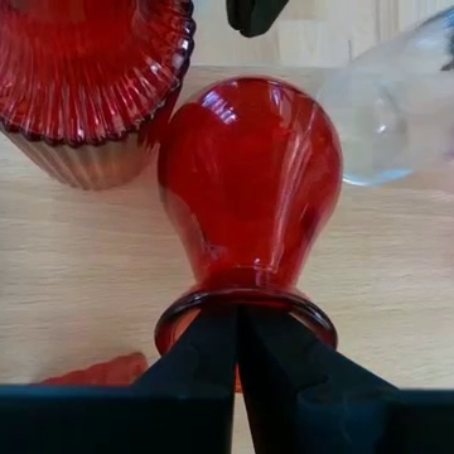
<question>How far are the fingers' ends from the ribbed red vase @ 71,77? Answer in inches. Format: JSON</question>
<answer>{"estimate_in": 2.7}</answer>
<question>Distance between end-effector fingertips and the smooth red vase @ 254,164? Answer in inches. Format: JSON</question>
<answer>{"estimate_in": 1.5}</answer>
